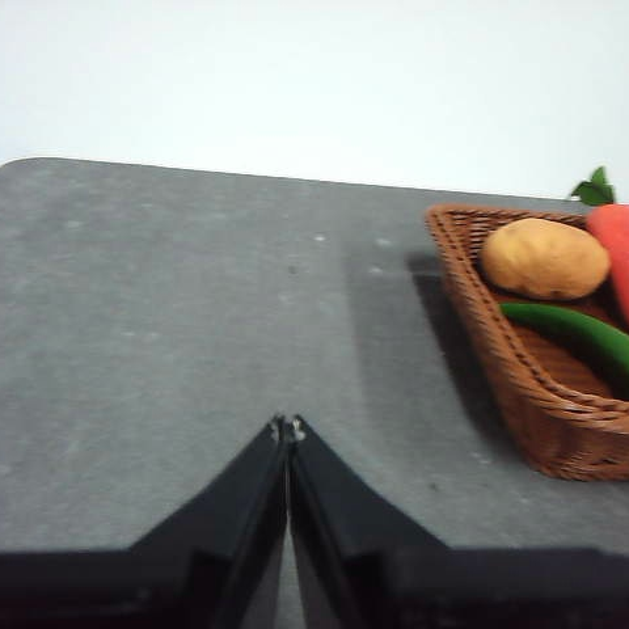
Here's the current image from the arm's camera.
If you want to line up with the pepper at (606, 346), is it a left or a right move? Pretty sure it's right.
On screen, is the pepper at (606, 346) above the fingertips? Yes.
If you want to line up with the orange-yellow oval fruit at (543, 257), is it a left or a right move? Pretty sure it's right.
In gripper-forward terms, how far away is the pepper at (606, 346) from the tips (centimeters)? The pepper at (606, 346) is 24.1 centimeters ahead.
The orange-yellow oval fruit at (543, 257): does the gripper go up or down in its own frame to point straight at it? It's down in the gripper's frame.
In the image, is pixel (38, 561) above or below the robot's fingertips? In the image, pixel (38, 561) is below the robot's fingertips.
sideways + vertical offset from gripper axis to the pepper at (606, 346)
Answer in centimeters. It's 19.9 centimeters to the right and 7.9 centimeters down.
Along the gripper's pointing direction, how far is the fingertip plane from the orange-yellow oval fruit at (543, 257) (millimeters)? About 335 millimeters.
